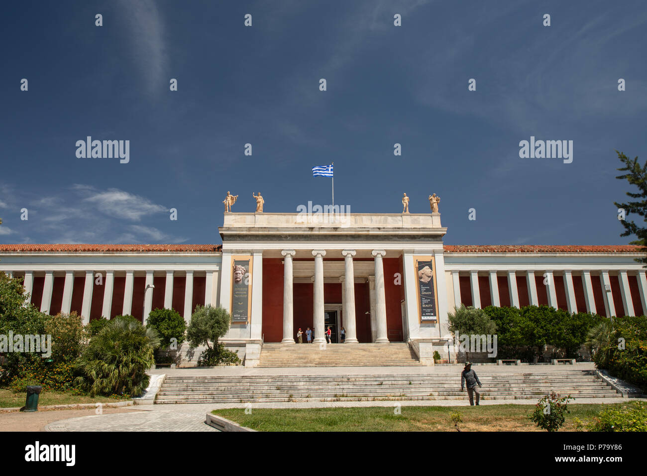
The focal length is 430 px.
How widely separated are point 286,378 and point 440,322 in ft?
56.4

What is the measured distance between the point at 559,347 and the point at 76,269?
37.8 metres

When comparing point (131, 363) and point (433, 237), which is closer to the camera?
point (131, 363)

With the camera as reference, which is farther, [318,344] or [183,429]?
[318,344]

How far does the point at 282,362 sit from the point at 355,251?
11.3 m

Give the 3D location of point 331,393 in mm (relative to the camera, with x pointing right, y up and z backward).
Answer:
(358, -6766, -18719)

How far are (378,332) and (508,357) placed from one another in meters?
9.51

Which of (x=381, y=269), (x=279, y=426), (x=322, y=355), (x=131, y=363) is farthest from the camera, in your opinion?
(x=381, y=269)

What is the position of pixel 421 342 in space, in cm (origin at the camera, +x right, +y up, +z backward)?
(686, -728, -2995)

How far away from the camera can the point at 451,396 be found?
1819 cm

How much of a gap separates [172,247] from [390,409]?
2788cm

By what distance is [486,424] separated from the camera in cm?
1066

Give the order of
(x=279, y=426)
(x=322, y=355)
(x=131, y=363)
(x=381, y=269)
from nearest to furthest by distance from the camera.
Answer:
(x=279, y=426), (x=131, y=363), (x=322, y=355), (x=381, y=269)

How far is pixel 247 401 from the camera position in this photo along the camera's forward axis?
58.1 ft

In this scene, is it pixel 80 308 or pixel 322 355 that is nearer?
pixel 322 355

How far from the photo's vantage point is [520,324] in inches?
1158

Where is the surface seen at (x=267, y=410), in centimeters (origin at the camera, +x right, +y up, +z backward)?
(-187, -572, -1423)

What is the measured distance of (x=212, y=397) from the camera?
1805 centimetres

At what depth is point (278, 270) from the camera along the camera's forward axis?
38.5 m

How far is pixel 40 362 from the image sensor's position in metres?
19.7

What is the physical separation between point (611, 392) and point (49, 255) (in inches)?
1545

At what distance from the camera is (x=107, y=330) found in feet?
63.7
